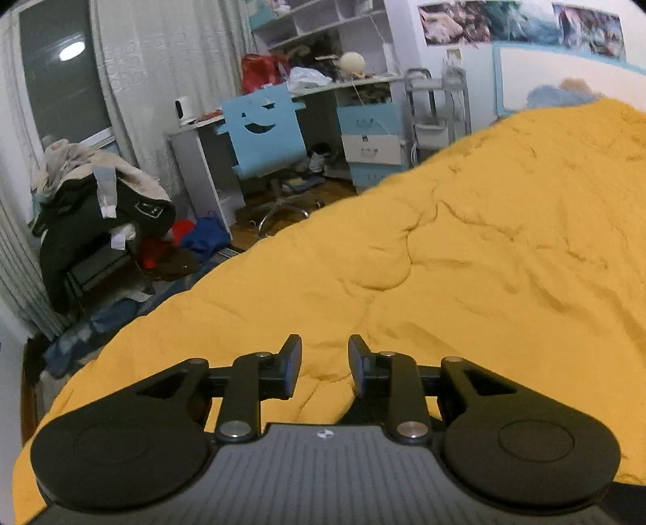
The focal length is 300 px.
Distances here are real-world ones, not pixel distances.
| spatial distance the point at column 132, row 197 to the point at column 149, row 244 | 44.7 cm |
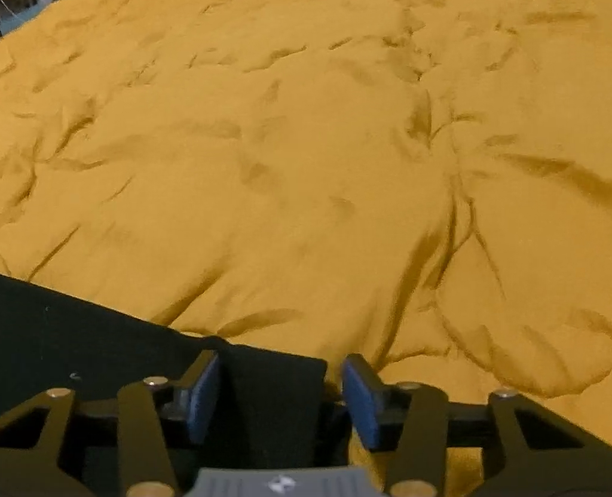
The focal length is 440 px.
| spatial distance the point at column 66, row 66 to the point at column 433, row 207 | 70.4 cm |
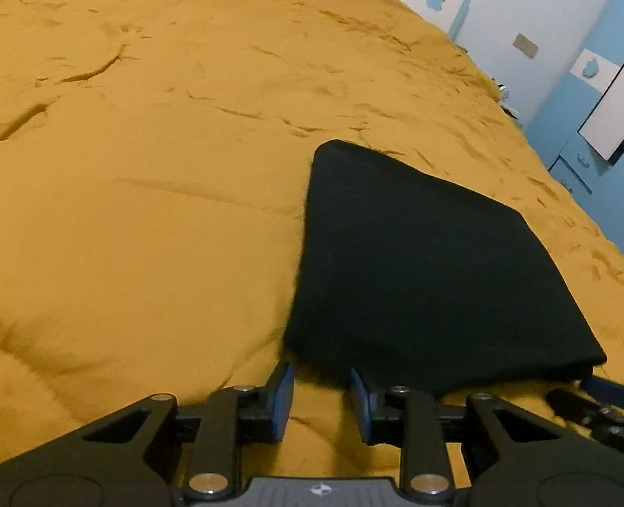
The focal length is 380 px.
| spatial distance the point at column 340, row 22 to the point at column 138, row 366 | 139.7 cm |
